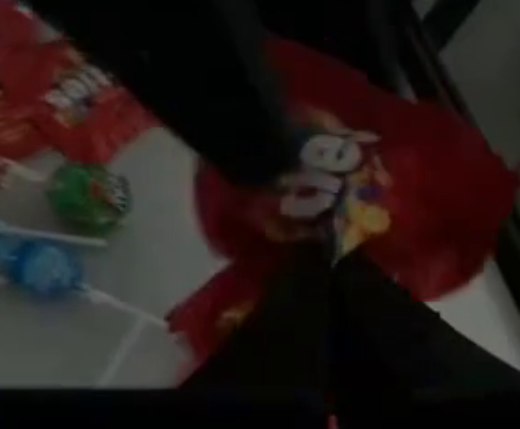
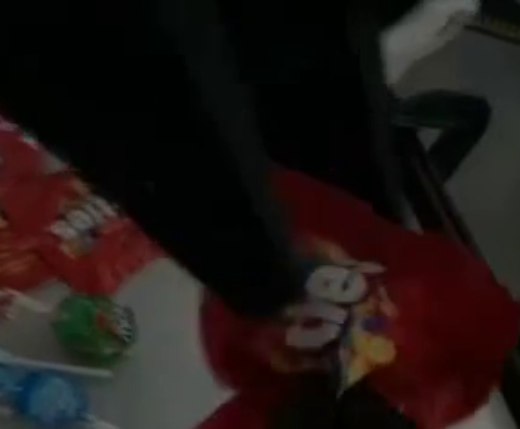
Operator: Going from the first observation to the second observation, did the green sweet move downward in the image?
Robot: Yes.
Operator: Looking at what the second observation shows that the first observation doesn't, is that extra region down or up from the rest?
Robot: Up.
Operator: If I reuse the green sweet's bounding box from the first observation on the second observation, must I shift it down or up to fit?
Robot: Down.
